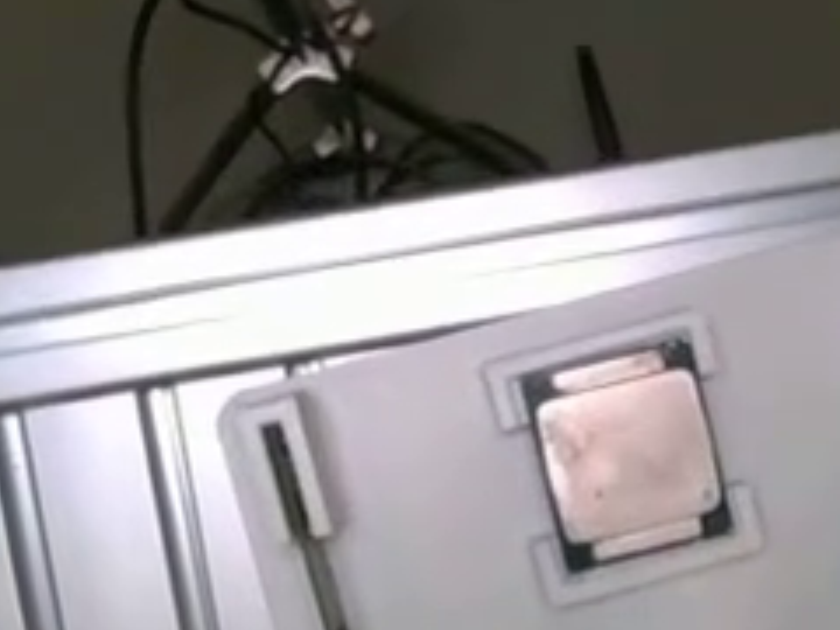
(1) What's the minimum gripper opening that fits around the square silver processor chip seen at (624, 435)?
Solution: About 4.2 centimetres.
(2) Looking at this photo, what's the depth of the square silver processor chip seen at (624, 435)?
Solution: About 34.6 centimetres.
